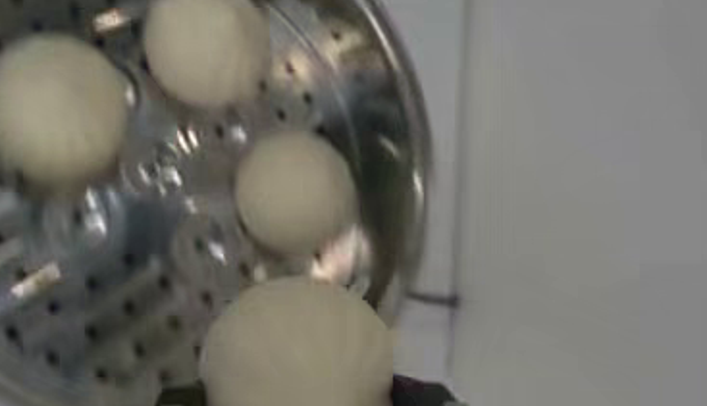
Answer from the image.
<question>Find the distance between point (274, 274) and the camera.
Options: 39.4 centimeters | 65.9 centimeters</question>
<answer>39.4 centimeters</answer>
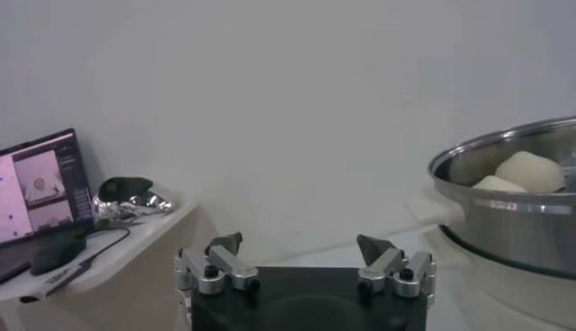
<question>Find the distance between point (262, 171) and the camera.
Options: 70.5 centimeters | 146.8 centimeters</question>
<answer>70.5 centimeters</answer>
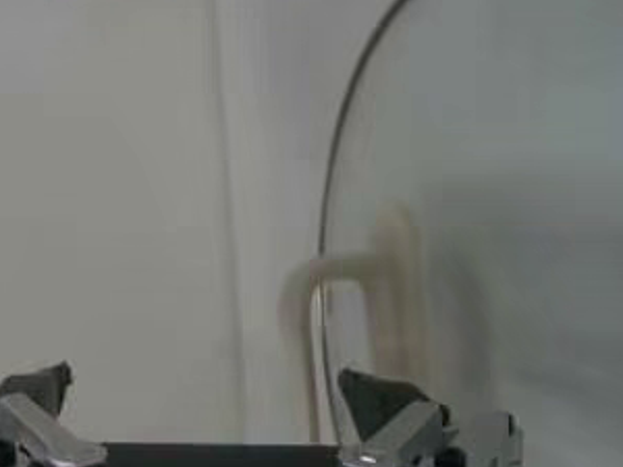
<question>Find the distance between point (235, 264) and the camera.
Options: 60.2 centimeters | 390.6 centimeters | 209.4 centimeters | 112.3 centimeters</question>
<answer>60.2 centimeters</answer>
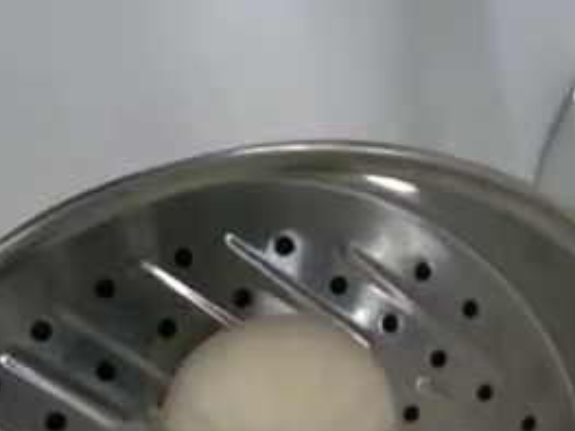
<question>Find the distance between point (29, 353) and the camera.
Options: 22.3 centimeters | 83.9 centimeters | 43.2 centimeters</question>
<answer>22.3 centimeters</answer>
